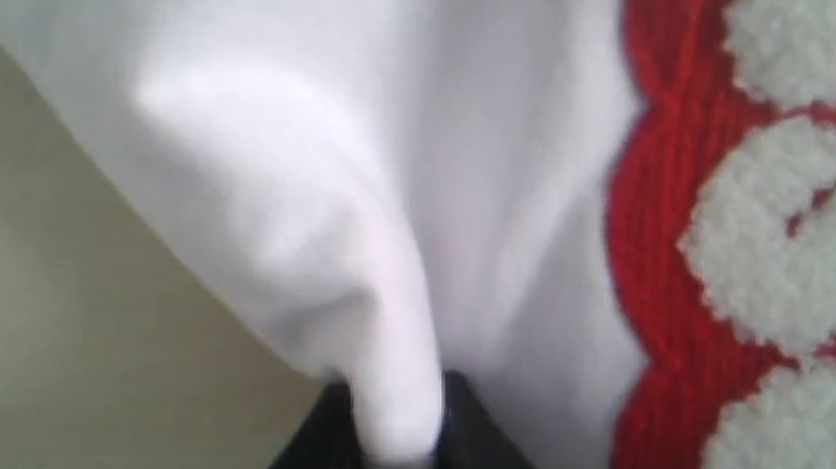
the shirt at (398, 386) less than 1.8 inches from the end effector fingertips yep
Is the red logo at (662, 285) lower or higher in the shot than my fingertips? In the shot, the red logo at (662, 285) appears higher than the fingertips.
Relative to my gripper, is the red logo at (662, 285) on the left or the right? Right, I think.
